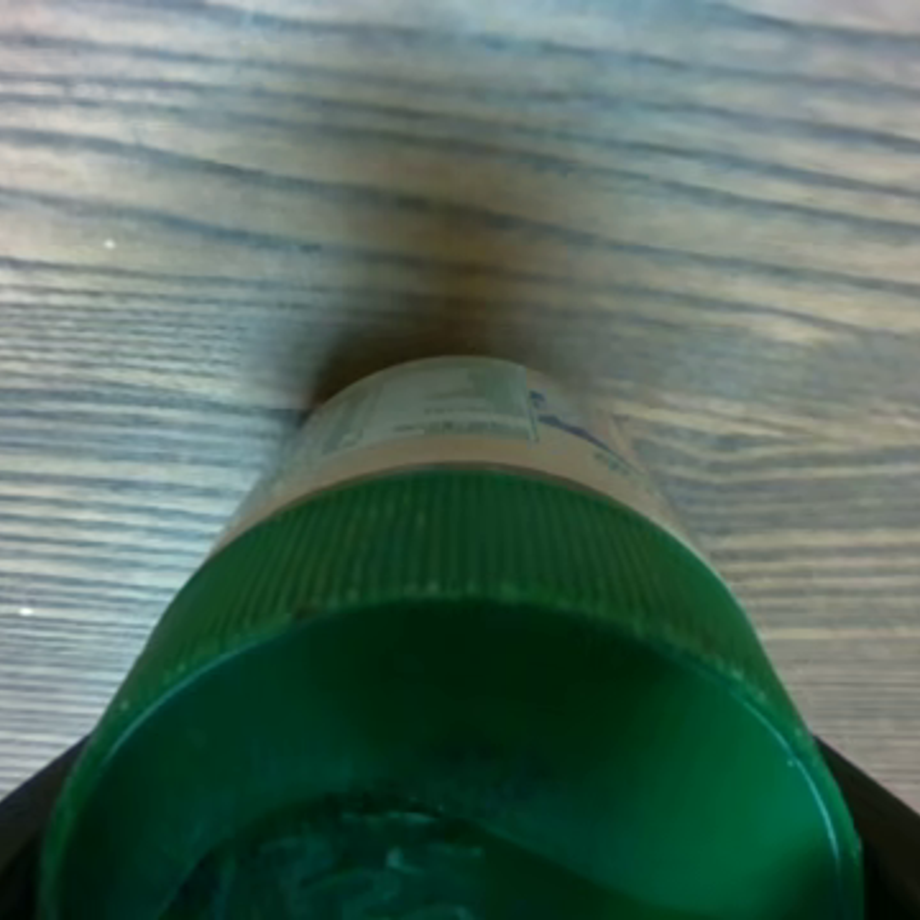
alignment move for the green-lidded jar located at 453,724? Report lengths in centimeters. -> left: 0.2 cm and up: 2.5 cm
